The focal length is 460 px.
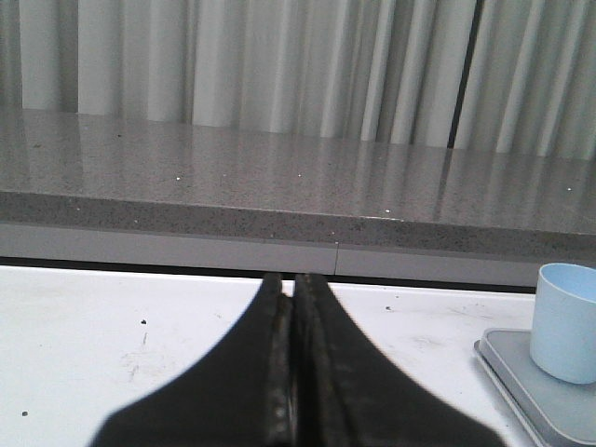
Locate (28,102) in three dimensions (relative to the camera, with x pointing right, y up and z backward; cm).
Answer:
(-64.9, 24.0, -110.6)

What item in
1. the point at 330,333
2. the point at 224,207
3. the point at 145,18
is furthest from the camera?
the point at 145,18

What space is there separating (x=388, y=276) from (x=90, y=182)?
1.366 ft

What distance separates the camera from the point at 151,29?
1.090m

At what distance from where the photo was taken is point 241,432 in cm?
5.4

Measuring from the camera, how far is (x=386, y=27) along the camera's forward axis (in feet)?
3.660

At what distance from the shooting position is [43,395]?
37.1cm

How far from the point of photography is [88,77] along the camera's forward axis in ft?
3.615

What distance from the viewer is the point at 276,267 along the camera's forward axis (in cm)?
60.6

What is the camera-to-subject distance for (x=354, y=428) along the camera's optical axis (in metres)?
0.058

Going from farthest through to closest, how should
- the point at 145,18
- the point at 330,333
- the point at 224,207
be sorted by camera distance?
1. the point at 145,18
2. the point at 224,207
3. the point at 330,333

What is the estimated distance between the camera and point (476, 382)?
0.440m

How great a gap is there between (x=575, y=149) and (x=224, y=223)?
1111 mm

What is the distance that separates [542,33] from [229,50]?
787mm

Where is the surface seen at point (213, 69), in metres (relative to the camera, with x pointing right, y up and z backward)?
(-0.207, 0.325, -1.118)

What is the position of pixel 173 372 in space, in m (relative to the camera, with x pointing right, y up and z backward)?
(-0.112, -0.152, -0.411)

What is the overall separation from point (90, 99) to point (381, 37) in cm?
72.4

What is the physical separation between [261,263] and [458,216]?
27.6cm

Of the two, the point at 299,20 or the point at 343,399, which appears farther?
the point at 299,20

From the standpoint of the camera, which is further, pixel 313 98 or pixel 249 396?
pixel 313 98

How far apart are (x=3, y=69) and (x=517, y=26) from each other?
1.258 metres

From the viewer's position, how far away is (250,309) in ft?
0.327

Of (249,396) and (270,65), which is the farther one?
(270,65)
